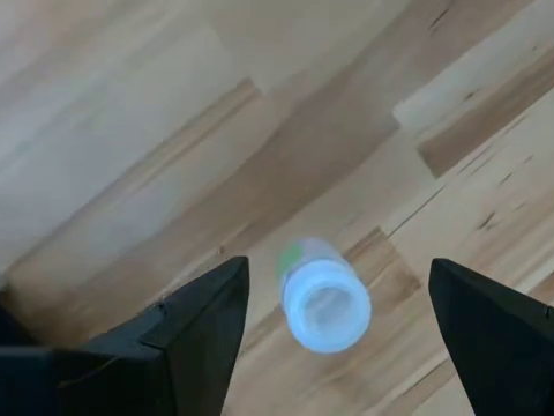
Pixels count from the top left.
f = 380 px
Would you say the spot at pixel (547, 313) is behind the spot at pixel (189, 126), depth-wise, from the camera's view? Answer yes or no. Answer: no
How far is it from the spot at pixel (189, 126) over to the spot at pixel (547, 313)? Roughly is fine. Answer: 6 in
Please estimate how far the spot at pixel (140, 45) lies from the spot at pixel (459, 146). Roughly is fine. Answer: 7 in
Checking: how far is the spot at pixel (305, 157) from my camera right now? Roughly is fine. Answer: 7 in
If I drew a straight line from the spot at pixel (471, 183) to the spot at pixel (322, 225), how long would it be? Roughly is fine. Answer: 3 in
How far does the camera sit from the spot at pixel (471, 183)? Roughly is fine. Answer: 8 in
What's the camera depth reading for the spot at pixel (322, 225)? Roughly is fine. Answer: 8 in
